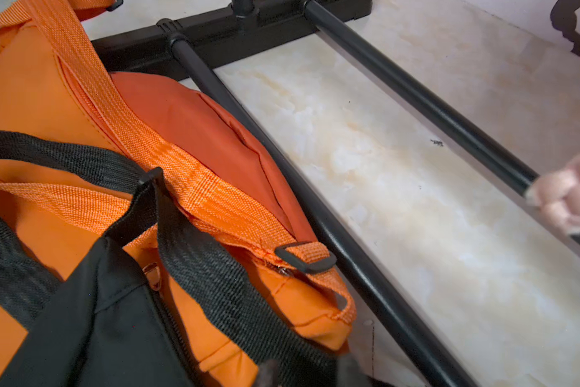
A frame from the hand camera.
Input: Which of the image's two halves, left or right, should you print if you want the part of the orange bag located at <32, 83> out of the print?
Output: right
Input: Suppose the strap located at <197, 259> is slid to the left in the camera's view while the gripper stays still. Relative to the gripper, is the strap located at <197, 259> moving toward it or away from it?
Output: away from it
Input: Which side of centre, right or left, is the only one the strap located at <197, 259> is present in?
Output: left
